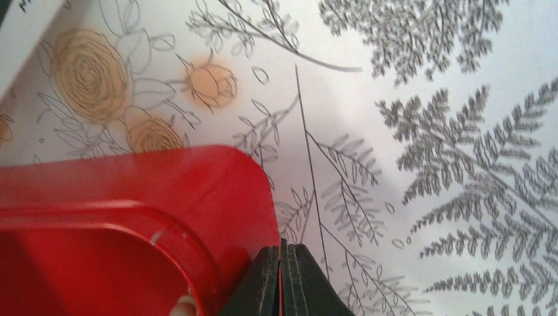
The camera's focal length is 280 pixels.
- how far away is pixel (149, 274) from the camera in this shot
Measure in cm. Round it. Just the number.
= 15
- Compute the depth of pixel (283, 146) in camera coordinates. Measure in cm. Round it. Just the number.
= 11
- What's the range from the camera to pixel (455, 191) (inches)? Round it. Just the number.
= 4
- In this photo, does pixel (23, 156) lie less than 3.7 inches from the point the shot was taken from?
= no
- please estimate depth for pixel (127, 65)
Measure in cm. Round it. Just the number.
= 12
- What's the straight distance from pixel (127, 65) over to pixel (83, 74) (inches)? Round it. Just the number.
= 1
